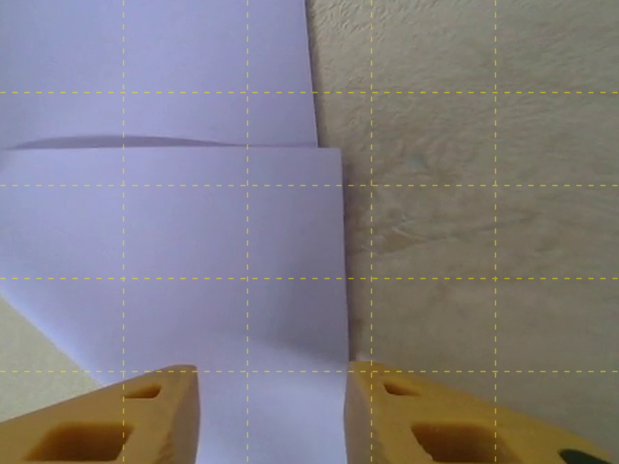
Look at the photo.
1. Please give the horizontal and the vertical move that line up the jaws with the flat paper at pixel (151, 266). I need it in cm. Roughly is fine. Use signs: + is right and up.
(-3, 0)
